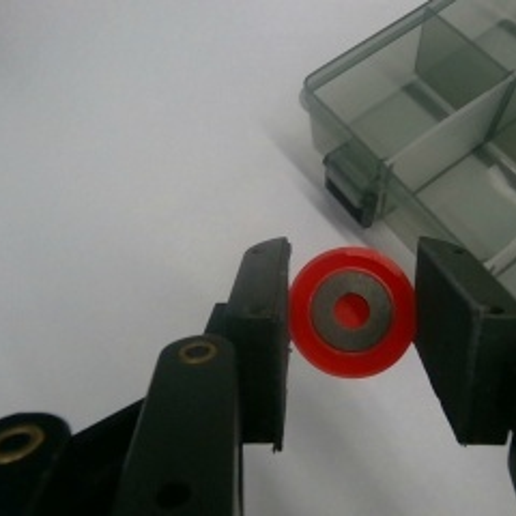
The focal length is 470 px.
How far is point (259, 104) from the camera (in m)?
0.227
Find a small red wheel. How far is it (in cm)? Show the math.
Location: (351, 293)
Endpoints: (352, 248), (352, 377)
Span in the image = 377 - 248 = 129 px
Physical span ≈ 2.5 cm
Depth = focal length * physical span / span in the image = 470 * 2.5 / 129 = 9.1 cm
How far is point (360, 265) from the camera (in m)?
0.093
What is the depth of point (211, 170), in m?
0.215
